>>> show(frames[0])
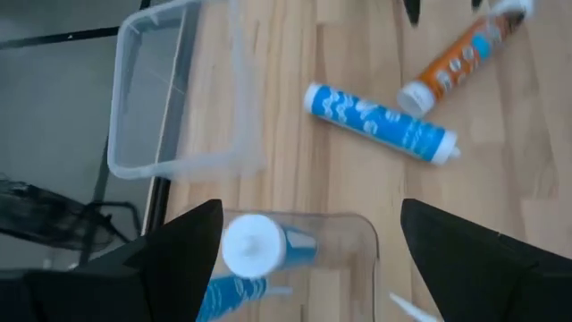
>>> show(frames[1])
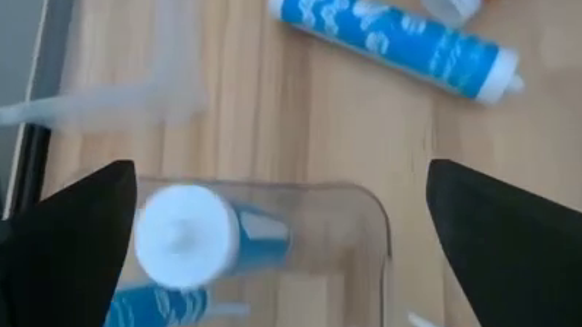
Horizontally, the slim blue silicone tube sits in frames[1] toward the right.
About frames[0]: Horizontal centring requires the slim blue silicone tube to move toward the left.
